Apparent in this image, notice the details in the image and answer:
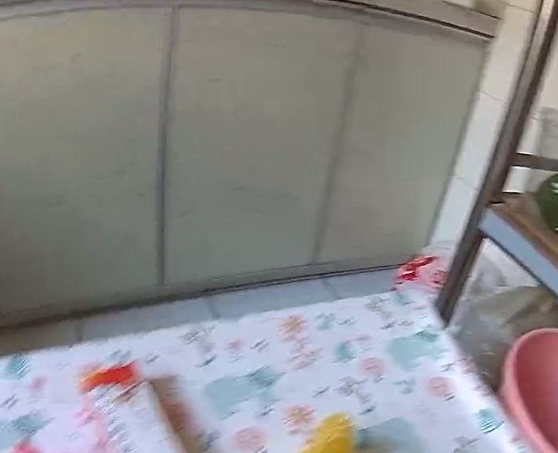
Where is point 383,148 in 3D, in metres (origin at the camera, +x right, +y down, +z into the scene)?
(0.250, -0.197, 1.180)

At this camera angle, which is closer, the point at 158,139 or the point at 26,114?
the point at 26,114

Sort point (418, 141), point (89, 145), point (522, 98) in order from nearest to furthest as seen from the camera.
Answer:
point (522, 98) < point (89, 145) < point (418, 141)

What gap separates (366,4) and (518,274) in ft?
2.40

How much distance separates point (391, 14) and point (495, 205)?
534 mm

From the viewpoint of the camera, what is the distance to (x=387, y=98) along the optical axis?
3.634 ft

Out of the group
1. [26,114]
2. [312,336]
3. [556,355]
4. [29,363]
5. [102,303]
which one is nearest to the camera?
[29,363]

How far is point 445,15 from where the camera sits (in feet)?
3.37

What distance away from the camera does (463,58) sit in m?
1.12

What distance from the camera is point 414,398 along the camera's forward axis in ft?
1.24

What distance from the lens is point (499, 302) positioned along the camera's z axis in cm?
73.4

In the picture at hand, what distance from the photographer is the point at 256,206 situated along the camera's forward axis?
1125 millimetres

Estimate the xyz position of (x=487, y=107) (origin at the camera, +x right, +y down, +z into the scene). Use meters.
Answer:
(0.523, -0.330, 1.173)

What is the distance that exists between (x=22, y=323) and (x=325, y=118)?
0.82 metres

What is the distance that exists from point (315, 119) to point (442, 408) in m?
0.80

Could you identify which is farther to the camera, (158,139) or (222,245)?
(222,245)

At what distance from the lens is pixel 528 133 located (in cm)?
64.0

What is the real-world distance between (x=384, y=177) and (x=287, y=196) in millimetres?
265

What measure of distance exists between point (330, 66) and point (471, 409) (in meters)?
0.81

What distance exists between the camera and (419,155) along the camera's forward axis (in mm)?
1236

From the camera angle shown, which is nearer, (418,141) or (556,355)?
(556,355)

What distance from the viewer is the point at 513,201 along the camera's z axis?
0.69 metres

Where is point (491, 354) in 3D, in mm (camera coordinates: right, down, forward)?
(327, 183, 687)
